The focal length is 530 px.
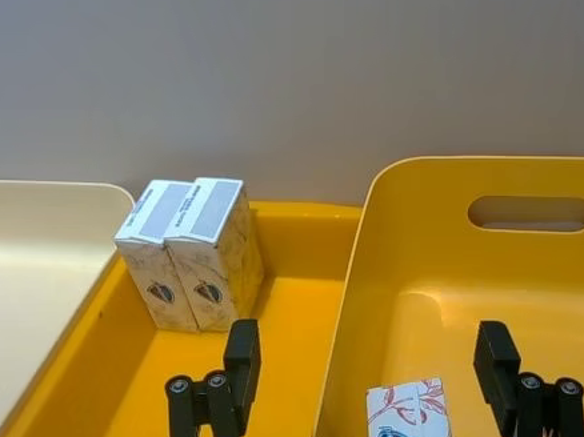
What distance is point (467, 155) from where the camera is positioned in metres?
0.327

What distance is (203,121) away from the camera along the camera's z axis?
0.366 meters

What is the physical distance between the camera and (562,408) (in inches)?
5.23

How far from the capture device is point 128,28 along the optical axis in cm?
33.2

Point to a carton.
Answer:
[411, 415]

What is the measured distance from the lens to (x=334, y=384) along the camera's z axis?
23.6cm

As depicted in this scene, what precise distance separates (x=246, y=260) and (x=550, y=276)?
21.9 cm

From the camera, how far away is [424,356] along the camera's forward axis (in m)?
0.355

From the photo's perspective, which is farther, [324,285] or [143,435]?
[324,285]

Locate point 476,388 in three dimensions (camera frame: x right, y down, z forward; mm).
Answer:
(121, 112, 331)

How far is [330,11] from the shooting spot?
289 millimetres

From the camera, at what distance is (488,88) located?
29.3cm

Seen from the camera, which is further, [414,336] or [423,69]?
[414,336]

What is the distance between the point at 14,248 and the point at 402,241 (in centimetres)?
36.4

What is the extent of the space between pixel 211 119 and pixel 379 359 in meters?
0.197

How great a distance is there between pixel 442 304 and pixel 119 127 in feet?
0.883

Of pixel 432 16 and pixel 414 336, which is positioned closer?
pixel 432 16

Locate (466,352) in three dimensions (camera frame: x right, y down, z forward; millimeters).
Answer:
(120, 93, 351)
